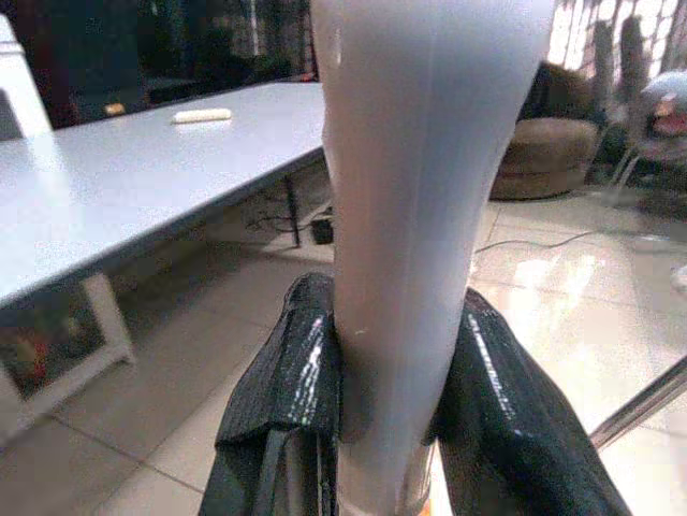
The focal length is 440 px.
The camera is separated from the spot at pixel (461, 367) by 0.07 metres.
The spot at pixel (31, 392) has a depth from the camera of 1.02 metres.
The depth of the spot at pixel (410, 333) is 0.06 metres.
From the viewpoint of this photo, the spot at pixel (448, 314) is 0.06 metres away.
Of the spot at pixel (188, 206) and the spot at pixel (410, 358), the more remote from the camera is the spot at pixel (188, 206).
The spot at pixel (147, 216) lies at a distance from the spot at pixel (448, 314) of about 0.47 metres.
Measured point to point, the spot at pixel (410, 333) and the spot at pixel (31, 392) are 1.25 metres apart.
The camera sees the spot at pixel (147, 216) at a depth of 0.47 metres.
